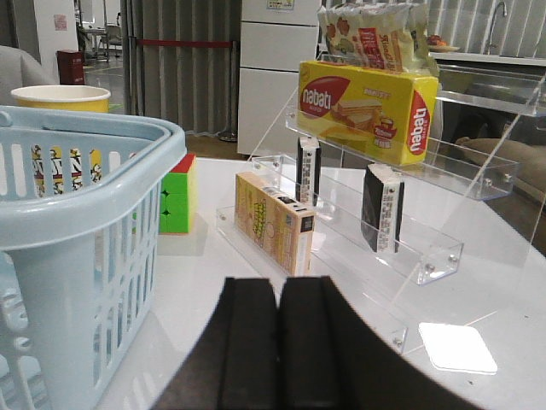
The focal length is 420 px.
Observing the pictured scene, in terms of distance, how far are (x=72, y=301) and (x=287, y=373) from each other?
0.212 metres

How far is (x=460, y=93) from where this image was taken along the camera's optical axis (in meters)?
0.429

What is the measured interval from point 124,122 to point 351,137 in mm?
255

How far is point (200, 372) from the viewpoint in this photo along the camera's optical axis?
75 mm

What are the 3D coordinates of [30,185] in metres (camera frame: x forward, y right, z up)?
(0.417, -0.236, 0.009)

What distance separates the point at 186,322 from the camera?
1.370ft

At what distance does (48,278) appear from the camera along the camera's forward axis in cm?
23.3

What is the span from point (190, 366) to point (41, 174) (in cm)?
40.8

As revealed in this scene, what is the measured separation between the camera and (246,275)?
0.501 meters

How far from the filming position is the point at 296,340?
0.287 ft

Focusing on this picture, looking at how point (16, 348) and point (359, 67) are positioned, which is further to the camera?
point (359, 67)

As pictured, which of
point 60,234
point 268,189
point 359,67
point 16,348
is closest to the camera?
point 60,234

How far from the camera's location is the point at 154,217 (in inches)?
14.47

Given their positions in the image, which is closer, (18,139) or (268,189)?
(18,139)

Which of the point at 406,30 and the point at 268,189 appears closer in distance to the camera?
the point at 406,30

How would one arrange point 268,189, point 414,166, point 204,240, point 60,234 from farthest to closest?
point 204,240, point 268,189, point 414,166, point 60,234

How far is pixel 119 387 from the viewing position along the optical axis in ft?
1.110

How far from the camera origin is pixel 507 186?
1.287 feet

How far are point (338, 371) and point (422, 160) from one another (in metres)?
0.413

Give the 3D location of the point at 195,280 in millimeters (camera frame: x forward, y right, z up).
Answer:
(485, -86, -99)

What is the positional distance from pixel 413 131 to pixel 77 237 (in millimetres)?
338

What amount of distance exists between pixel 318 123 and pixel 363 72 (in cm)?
10.1

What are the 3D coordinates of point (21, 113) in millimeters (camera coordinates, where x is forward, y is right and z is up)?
(406, -238, 78)
